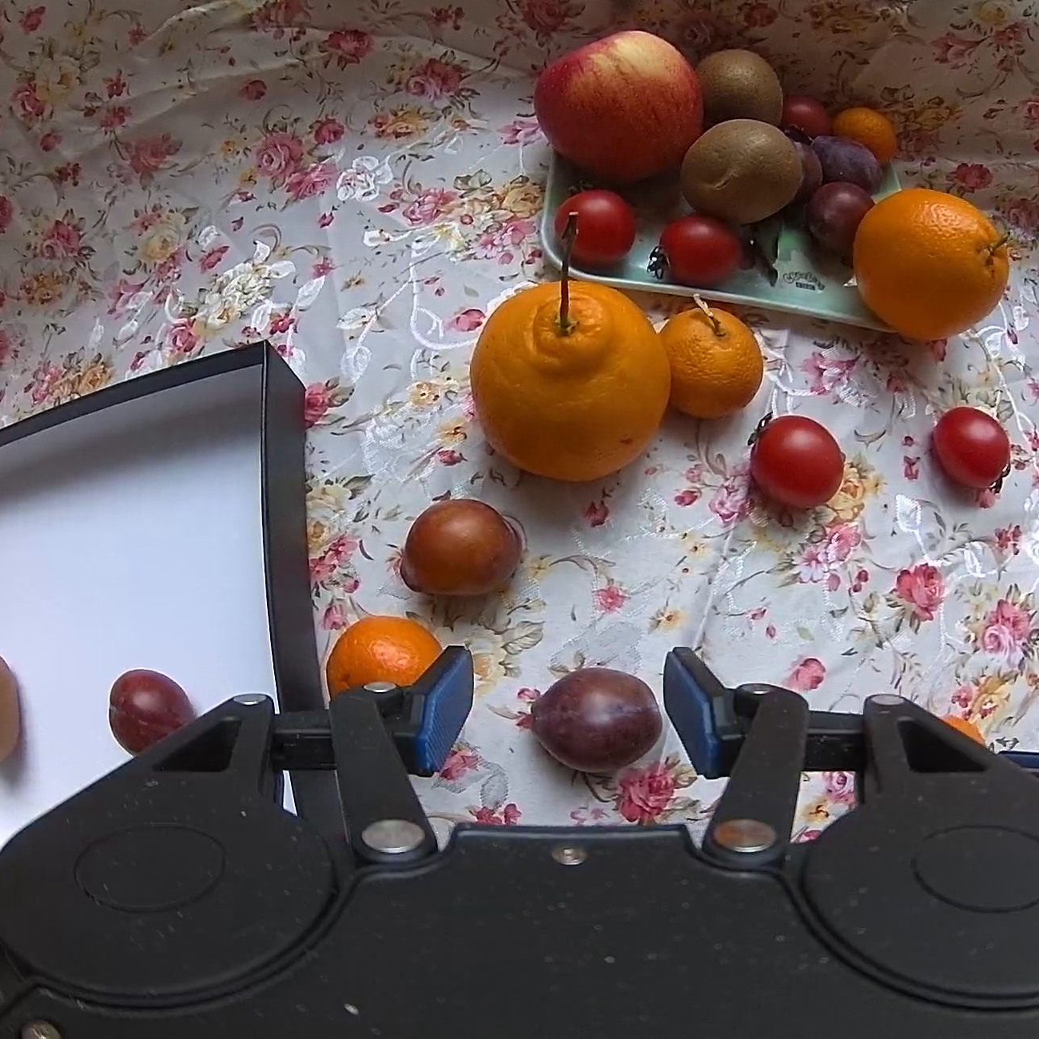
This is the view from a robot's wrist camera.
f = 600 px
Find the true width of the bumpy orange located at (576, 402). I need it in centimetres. 6.4 centimetres.
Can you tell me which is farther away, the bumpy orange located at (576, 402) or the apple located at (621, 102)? The apple.
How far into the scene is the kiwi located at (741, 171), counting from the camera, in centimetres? 19.7 centimetres.
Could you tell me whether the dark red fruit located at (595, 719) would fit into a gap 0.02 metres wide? Nope.
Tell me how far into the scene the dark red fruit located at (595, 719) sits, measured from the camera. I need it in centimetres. 17.6 centimetres.
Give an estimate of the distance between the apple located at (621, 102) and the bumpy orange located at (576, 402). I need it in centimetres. 13.7 centimetres.
